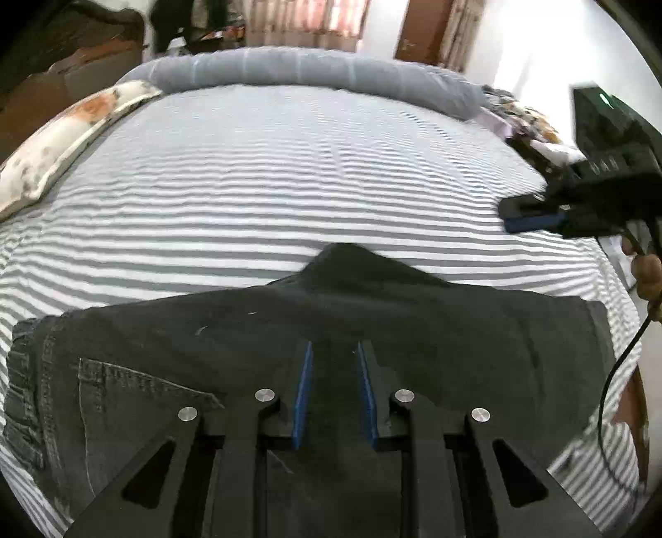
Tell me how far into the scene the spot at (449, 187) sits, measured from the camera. ~36.9 cm
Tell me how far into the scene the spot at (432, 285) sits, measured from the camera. ~22.2 cm
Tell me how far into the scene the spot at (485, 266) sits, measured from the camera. ~26.4 cm
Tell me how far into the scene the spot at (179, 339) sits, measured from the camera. ~14.9 cm
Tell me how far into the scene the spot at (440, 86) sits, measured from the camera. ~78.0 cm
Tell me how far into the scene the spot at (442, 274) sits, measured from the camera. ~24.1 cm
